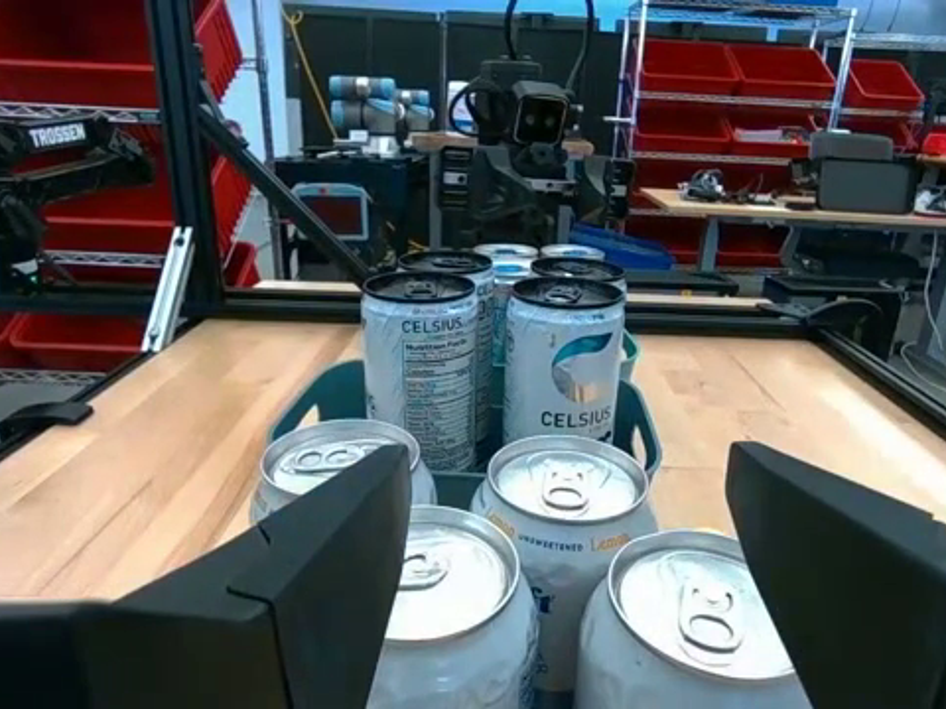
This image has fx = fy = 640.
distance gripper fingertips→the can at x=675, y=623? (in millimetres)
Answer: Roughly 73 millimetres.
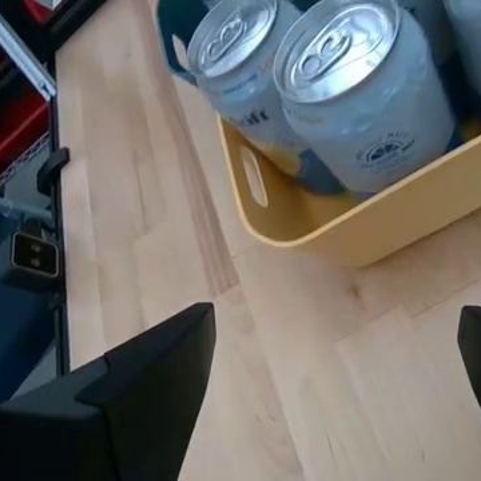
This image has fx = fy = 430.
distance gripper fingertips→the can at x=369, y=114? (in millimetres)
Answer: Roughly 86 millimetres.
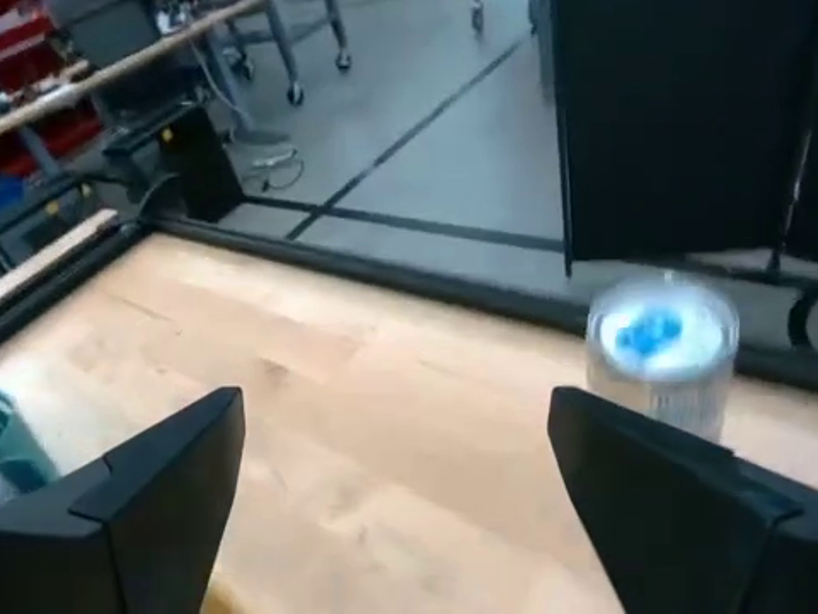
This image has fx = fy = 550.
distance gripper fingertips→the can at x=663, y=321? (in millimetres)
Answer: Roughly 159 millimetres.
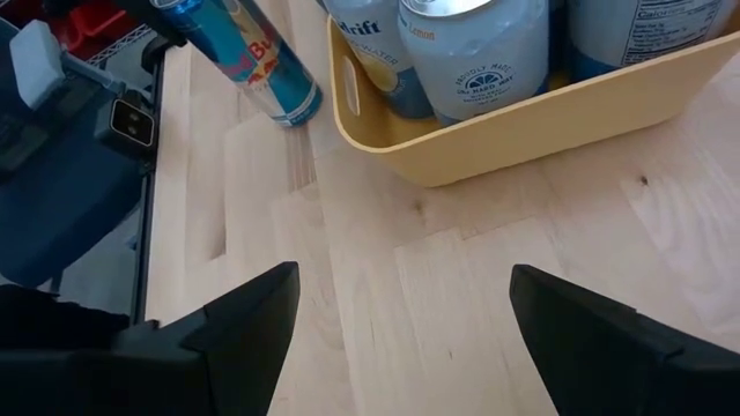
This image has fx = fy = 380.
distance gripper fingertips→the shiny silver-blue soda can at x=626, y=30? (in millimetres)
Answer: Roughly 144 millimetres.
